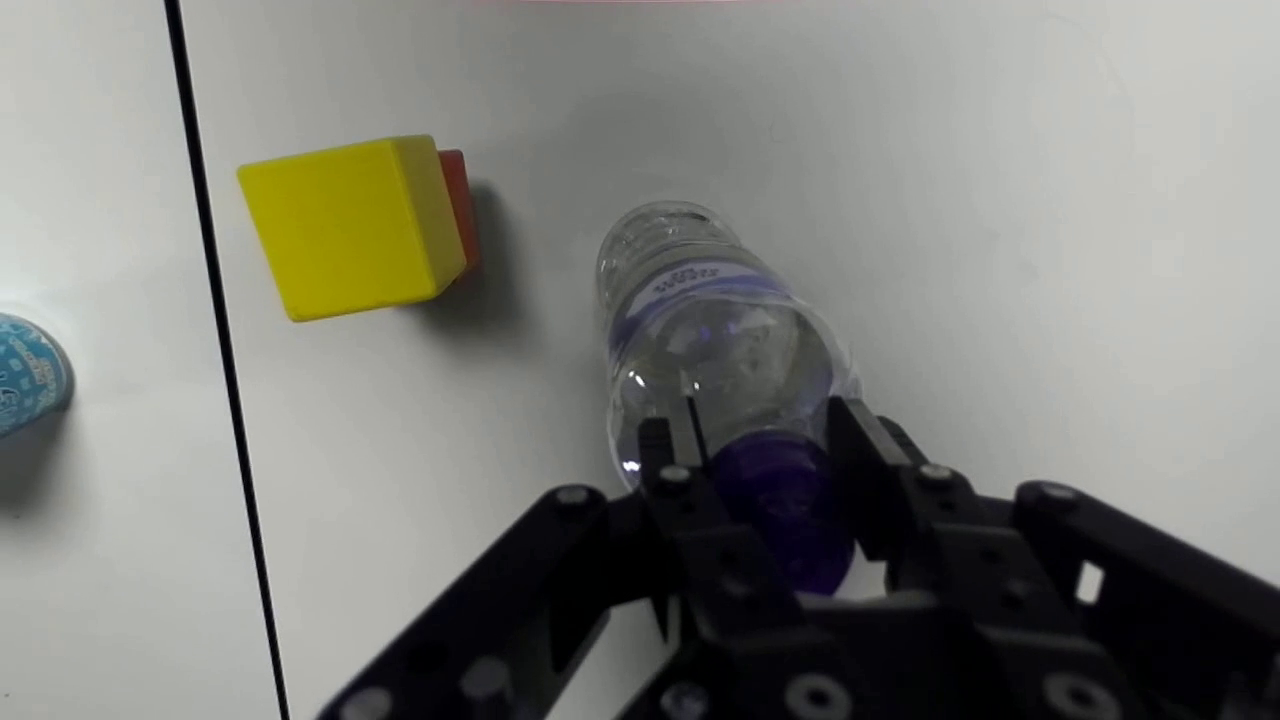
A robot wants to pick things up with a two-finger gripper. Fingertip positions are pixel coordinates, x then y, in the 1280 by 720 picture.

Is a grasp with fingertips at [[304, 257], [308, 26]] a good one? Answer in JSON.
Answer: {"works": false, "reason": "finger_hits_object"}

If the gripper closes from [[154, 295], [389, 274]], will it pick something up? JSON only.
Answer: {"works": false, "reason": "finger_hits_object"}

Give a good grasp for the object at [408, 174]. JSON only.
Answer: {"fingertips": [[313, 89], [392, 342]]}

